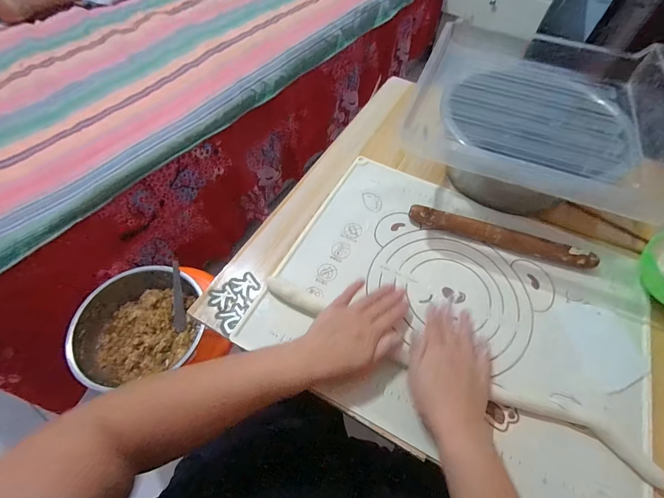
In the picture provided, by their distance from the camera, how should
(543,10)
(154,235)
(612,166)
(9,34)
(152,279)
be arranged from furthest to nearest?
(543,10), (9,34), (154,235), (152,279), (612,166)

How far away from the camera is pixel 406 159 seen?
24.38 inches

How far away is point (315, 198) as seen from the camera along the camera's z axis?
56.0cm

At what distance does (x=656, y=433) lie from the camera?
38.0cm

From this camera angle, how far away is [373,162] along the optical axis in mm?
608

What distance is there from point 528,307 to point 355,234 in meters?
0.272

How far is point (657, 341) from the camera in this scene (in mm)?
441

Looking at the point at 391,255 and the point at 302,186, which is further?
the point at 302,186

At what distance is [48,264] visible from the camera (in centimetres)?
62.0

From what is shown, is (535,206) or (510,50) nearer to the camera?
(535,206)

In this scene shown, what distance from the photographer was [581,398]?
0.394m

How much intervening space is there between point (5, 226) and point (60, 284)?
15.4 cm

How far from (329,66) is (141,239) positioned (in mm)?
790

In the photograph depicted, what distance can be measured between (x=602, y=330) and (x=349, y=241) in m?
0.372

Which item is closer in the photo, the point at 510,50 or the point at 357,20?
the point at 357,20

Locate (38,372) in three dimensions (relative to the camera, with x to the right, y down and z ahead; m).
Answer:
(-0.597, 0.252, 0.658)

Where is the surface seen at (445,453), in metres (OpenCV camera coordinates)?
(0.112, 0.202, 0.319)

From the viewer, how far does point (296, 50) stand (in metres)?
0.900

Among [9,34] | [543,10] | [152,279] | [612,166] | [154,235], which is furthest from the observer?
[543,10]

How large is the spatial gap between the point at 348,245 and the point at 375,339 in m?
0.170

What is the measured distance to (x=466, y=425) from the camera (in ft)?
1.071

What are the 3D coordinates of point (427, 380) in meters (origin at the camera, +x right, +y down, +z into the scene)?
(0.106, 0.146, 0.359)

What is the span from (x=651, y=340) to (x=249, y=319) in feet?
1.807
